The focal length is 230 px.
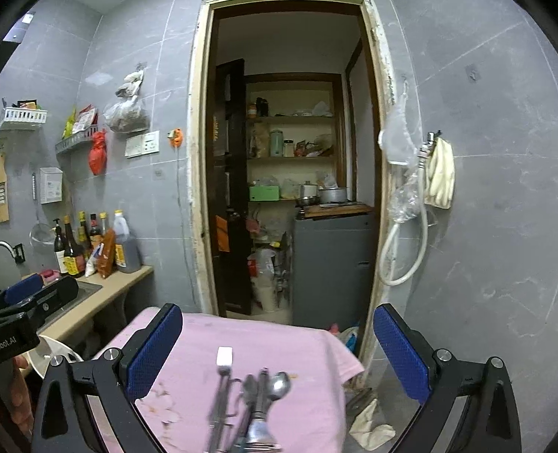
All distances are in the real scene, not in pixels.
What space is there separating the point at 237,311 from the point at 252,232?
65.7cm

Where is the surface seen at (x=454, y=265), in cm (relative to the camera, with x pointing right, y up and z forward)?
(50.1, -10.0, 50.0)

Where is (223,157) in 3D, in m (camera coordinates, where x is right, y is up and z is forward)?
(-0.394, 0.491, 1.538)

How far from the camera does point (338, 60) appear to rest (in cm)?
159.4

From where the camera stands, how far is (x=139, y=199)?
781 millimetres

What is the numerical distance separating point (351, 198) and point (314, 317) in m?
1.009

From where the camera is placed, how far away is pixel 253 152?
6.349 feet

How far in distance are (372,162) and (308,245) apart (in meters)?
0.683

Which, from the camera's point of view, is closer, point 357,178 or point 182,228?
point 182,228

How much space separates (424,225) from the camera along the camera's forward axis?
0.594 m

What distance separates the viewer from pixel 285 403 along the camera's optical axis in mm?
278

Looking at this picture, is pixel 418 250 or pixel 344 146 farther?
pixel 344 146

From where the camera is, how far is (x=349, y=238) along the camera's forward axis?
113.8cm

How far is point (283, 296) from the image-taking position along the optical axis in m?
1.847

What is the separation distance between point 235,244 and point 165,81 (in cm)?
117.6

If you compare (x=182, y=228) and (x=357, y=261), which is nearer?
(x=182, y=228)

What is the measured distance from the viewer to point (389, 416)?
0.677 m
